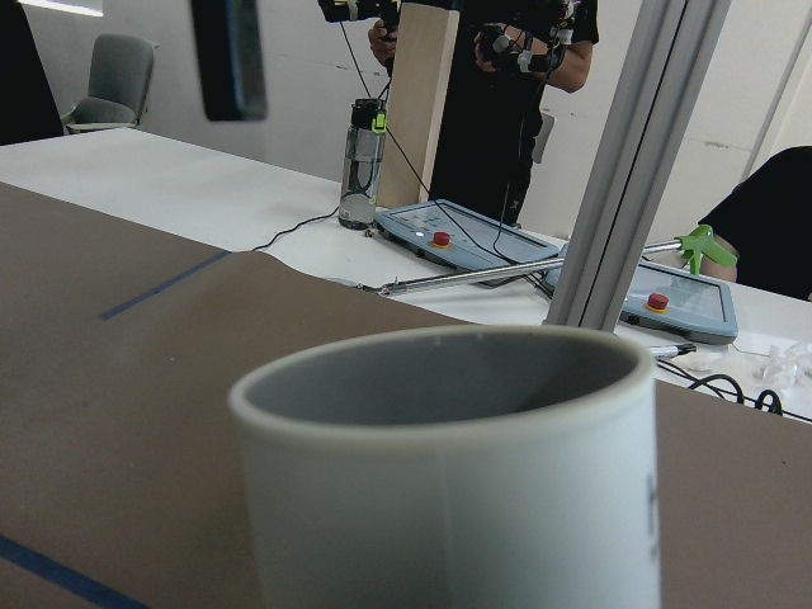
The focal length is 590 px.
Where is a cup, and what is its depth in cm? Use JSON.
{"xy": [458, 466], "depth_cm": 10.2}
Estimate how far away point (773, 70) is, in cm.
203.3
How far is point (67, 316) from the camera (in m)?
0.519
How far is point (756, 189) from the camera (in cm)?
144.9
